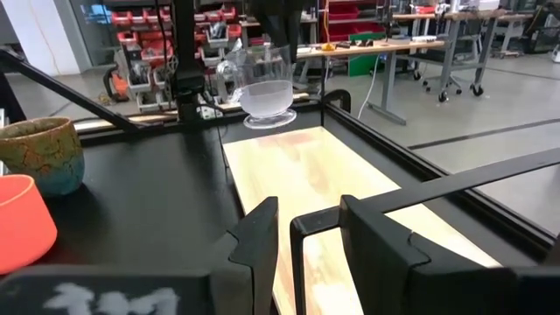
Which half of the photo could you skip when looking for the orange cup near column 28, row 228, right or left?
right
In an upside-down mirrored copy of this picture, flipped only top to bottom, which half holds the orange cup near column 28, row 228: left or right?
left
